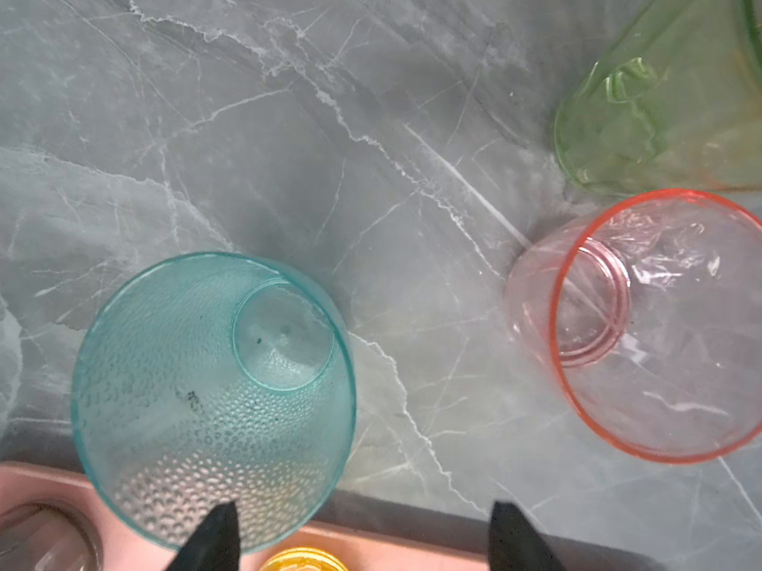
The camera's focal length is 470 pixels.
Q: Would the fingertips go beyond being level with the teal tumbler near x=238, y=330 if the gripper moved 7 cm the way it points? Answer yes or no.
A: no
Q: Is the teal tumbler near x=238, y=330 situated to the left of the gripper? Answer yes or no.
A: yes
